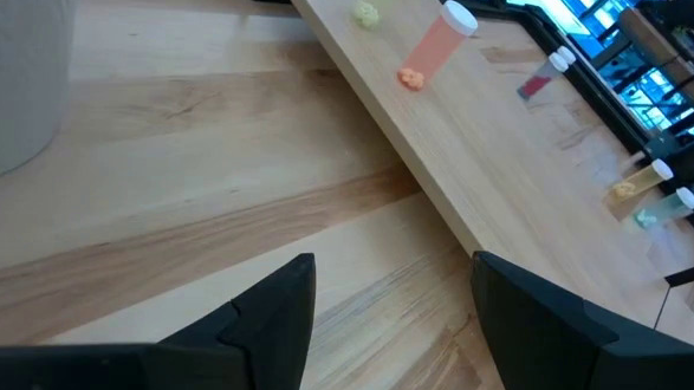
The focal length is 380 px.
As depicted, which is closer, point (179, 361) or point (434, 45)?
point (179, 361)

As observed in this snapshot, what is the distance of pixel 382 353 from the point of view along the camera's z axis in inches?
8.51

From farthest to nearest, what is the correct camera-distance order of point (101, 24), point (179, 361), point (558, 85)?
1. point (558, 85)
2. point (101, 24)
3. point (179, 361)

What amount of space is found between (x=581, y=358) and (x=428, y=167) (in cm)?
19.8

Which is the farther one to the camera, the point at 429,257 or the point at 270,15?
the point at 270,15

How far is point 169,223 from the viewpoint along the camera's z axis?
0.20m

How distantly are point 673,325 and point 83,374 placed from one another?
20.30 inches

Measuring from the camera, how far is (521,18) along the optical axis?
67.2 centimetres

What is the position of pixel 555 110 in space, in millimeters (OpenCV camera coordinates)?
(299, -121, 540)

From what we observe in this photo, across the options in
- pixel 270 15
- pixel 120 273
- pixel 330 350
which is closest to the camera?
pixel 120 273

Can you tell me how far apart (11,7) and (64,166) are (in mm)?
84

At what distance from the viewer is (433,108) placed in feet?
0.96

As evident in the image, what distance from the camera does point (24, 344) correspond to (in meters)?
0.15

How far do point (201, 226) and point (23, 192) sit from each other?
0.255 ft

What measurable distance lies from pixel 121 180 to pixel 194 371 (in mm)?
187

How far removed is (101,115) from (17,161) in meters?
0.05

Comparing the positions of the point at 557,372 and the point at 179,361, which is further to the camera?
the point at 557,372

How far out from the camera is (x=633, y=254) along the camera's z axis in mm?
325

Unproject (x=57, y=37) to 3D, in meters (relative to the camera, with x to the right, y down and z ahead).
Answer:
(-0.113, -0.062, 0.153)

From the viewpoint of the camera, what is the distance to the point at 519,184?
0.965 ft

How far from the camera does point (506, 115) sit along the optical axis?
1.140 feet

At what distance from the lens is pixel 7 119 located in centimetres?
15.5

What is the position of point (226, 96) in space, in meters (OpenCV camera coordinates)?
(-0.082, -0.067, 0.264)
